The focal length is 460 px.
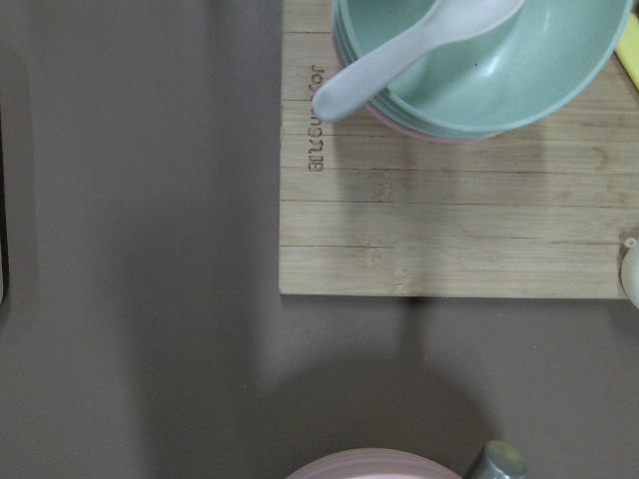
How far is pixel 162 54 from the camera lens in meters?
0.32

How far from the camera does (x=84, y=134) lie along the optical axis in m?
0.32

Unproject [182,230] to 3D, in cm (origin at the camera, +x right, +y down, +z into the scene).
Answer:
(-9.8, -0.6, 32.5)

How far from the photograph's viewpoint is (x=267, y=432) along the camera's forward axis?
0.33 m

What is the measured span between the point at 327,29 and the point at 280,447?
0.960 feet

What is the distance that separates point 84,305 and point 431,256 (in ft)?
0.81

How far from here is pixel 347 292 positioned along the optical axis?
0.32 m

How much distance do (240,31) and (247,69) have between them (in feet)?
0.09

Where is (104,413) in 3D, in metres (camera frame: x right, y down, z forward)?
(-0.155, 0.126, 0.331)

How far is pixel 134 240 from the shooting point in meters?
0.33

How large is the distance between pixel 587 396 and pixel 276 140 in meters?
0.29

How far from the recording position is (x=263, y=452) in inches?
13.07

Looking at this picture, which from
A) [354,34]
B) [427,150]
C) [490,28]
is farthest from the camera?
[427,150]

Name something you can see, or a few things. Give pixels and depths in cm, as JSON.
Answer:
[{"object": "wooden board", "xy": [449, 230], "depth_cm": 31.4}]

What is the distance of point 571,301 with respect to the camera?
327 millimetres

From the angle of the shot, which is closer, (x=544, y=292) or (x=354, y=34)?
(x=354, y=34)

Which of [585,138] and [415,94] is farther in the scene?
[585,138]

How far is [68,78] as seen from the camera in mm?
321
